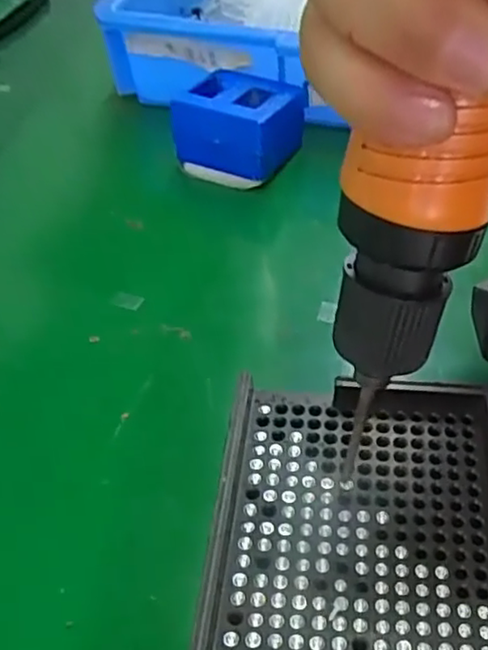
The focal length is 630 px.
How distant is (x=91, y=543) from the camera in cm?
20.6

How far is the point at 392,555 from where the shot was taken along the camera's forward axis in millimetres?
178

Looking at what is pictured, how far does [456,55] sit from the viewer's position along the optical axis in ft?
0.380

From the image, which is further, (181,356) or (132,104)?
(132,104)

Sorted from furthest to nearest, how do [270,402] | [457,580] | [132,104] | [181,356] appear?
[132,104]
[181,356]
[270,402]
[457,580]

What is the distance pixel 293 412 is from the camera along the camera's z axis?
22.2cm

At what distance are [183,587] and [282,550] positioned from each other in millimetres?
35

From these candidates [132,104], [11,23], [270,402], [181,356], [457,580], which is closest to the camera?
[457,580]

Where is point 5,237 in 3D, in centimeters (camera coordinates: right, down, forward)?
(-11.0, -3.5, 33.8)

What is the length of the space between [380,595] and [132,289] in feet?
0.647

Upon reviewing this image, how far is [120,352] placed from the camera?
26.8cm

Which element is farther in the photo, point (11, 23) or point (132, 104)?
point (11, 23)

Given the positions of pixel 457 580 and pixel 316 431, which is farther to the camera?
pixel 316 431

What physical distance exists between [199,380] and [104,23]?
0.709 ft

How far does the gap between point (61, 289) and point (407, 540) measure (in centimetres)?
20.7

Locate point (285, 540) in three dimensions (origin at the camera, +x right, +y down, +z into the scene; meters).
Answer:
(0.012, 0.066, 0.185)

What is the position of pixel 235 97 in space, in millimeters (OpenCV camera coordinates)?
(0, -107, 357)

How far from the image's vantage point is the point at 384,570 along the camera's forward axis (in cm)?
17.4

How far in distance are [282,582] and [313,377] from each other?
18.0 cm

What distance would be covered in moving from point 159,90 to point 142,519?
0.894 feet

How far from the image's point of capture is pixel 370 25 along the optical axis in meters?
0.119

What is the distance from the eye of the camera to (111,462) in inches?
9.07

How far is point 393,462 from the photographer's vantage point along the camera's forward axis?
202 millimetres
